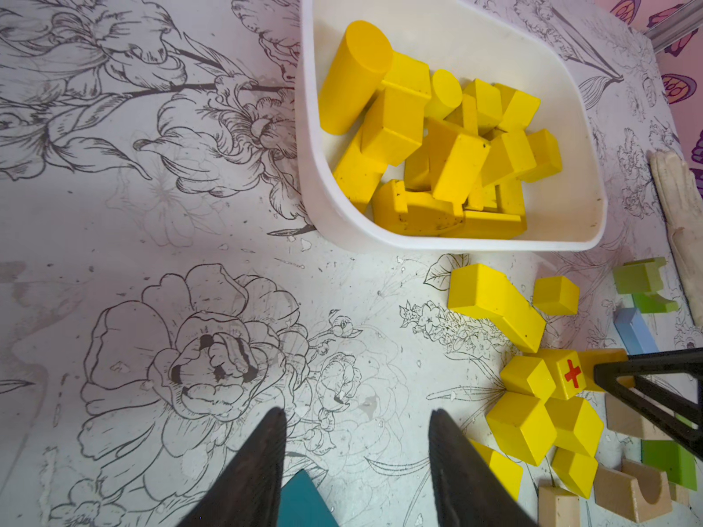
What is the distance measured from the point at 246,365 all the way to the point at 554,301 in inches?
9.89

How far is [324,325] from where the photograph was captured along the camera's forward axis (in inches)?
7.38

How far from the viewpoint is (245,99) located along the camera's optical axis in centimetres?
19.2

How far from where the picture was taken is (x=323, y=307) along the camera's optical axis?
189 mm

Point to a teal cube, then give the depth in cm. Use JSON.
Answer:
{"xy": [303, 502], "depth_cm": 15.9}

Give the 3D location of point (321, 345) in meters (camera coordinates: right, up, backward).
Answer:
(-0.018, -0.047, -0.185)

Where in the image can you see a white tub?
(317, 196)

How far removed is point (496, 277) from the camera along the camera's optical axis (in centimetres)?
21.6

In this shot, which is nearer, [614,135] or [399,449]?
[399,449]

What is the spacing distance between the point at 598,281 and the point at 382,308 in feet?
0.926

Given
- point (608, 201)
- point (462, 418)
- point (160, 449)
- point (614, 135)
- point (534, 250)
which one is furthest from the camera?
point (614, 135)

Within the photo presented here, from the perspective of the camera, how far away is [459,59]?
0.766 feet

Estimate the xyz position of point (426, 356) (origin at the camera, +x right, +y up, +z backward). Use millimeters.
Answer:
(54, -63, -214)

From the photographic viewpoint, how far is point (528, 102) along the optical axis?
24.5 cm

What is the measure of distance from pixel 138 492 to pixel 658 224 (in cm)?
62.6

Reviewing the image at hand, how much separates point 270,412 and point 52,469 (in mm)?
114

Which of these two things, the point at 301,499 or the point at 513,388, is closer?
the point at 301,499

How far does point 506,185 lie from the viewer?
256 mm

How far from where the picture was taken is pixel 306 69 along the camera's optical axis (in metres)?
0.137
